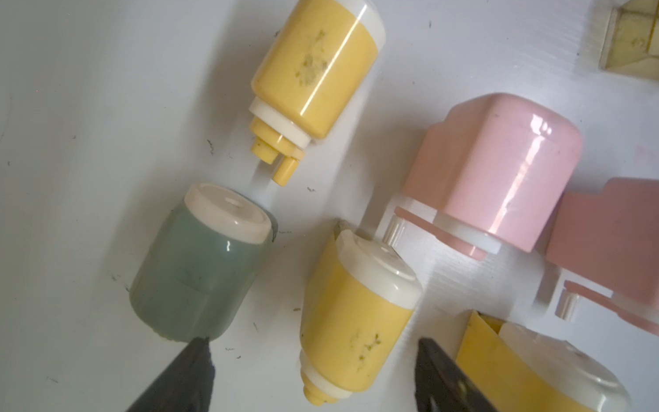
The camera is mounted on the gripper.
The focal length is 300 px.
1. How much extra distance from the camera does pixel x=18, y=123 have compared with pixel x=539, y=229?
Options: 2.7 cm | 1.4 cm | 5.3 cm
5.3 cm
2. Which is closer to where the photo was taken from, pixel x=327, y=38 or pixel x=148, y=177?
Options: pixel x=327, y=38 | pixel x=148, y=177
pixel x=327, y=38
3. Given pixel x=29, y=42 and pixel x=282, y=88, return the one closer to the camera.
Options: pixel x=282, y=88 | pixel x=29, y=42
pixel x=282, y=88
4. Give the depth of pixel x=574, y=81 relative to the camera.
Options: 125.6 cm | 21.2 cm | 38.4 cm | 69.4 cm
21.2 cm
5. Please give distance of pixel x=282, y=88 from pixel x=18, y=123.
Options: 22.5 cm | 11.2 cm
22.5 cm
